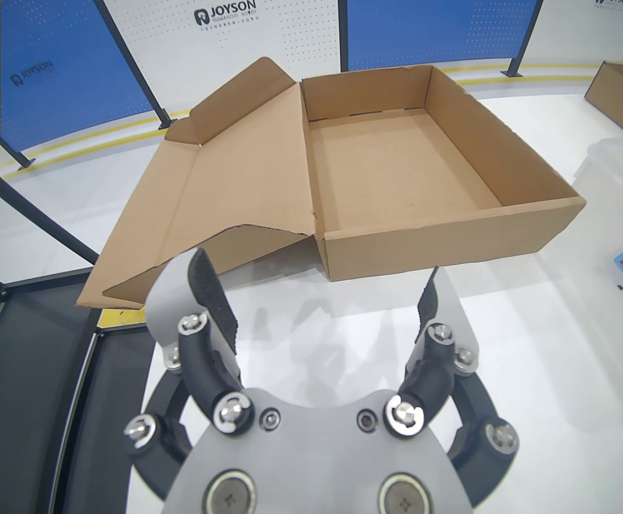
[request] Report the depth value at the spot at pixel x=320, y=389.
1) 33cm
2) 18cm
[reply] 2
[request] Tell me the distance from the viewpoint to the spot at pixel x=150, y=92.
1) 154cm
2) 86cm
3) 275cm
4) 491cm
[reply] 1
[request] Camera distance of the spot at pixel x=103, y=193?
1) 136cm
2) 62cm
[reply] 1
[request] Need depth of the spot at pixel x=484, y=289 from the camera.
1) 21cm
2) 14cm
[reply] 1
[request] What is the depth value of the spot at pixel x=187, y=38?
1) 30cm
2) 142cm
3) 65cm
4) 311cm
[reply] 2
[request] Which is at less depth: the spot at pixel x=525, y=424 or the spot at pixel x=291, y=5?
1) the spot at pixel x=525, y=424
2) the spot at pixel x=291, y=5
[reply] 1
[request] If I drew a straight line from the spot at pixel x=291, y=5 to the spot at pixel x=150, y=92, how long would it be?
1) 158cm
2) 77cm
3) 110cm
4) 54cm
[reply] 3
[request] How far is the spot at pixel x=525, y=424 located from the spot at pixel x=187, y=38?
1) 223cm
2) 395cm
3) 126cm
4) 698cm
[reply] 1
